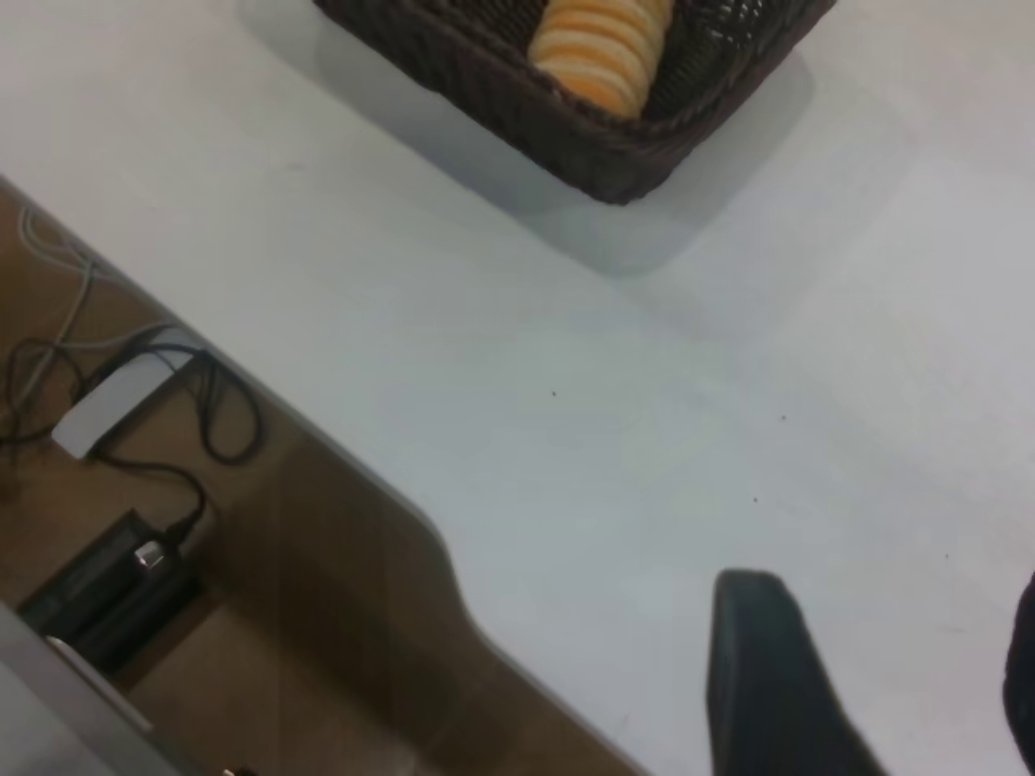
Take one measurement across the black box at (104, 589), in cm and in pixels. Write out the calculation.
Physical size ≈ 12.9 cm
Endpoints: (75, 558), (149, 637)
Size in the image = sqrt((149 - 75)^2 + (637 - 558)^2) = 108 px
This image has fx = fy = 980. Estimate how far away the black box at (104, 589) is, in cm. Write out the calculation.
Depth = focal length * physical size / size in the image = 980 * 12.9 / 108 = 117.1 cm
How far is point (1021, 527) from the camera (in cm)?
44.6
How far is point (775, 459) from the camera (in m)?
0.454
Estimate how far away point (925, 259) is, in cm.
50.8
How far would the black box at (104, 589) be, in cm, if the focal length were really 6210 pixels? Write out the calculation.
Depth = focal length * physical size / size in the image = 6210 * 12.9 / 108 = 741.8 cm
